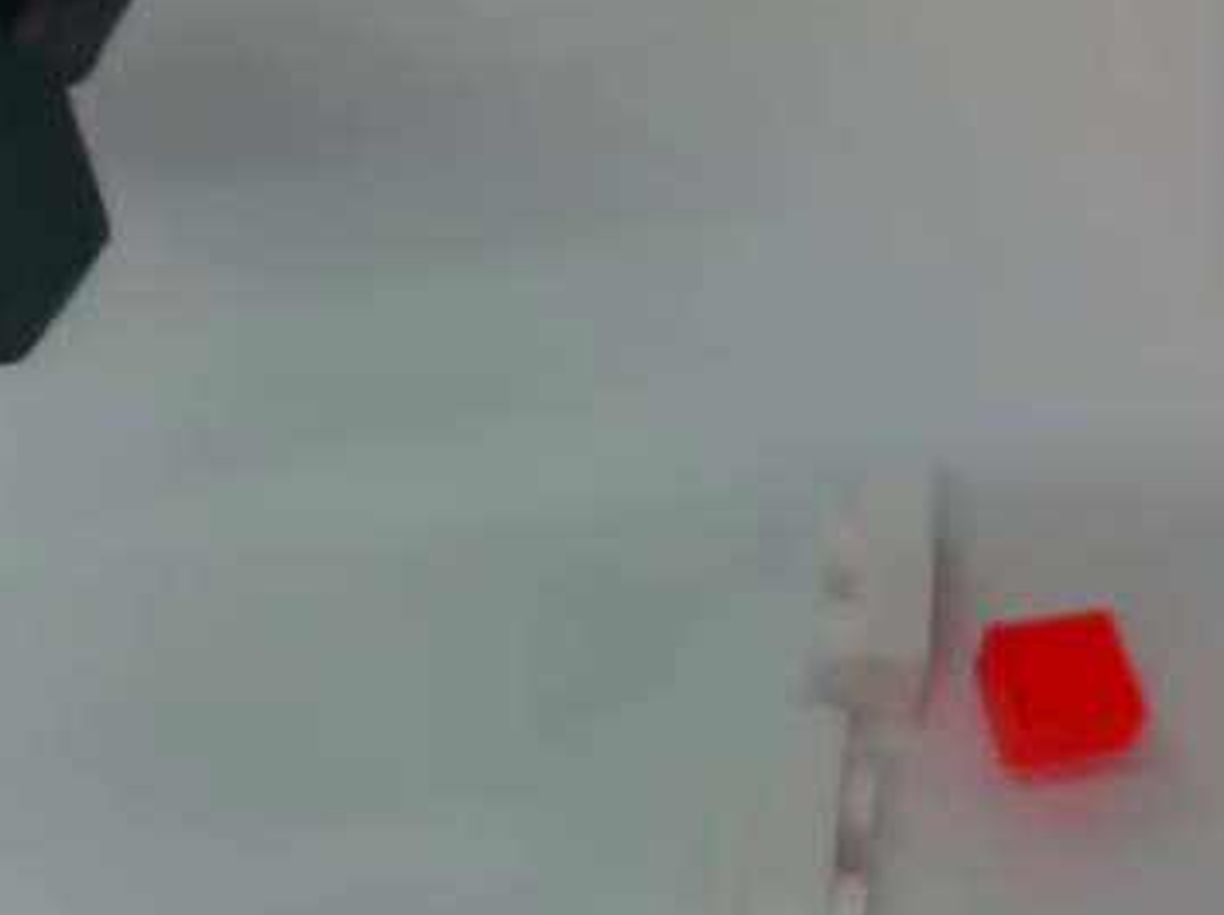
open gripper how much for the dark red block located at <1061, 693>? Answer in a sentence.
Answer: Side to side, the width of the dark red block located at <1061, 693> is about 17 millimetres.
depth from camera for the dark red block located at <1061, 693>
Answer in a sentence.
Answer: The range from the camera to the dark red block located at <1061, 693> is 254 millimetres.
